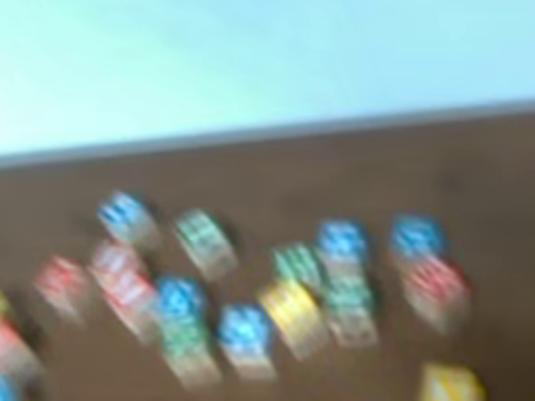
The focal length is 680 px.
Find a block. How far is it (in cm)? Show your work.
Position in the image: (243, 322)
Opposite edges: (246, 305), (246, 376)
Apparent size = 376 - 305 = 71 px
Actual size ~ 5.2 cm
Depth = focal length * actual size / apparent size = 680 * 5.2 / 71 = 49.8 cm
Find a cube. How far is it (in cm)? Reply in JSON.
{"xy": [452, 393], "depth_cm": 41.7}
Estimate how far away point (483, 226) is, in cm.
54.5
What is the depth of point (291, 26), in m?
0.589
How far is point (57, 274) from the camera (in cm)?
54.2
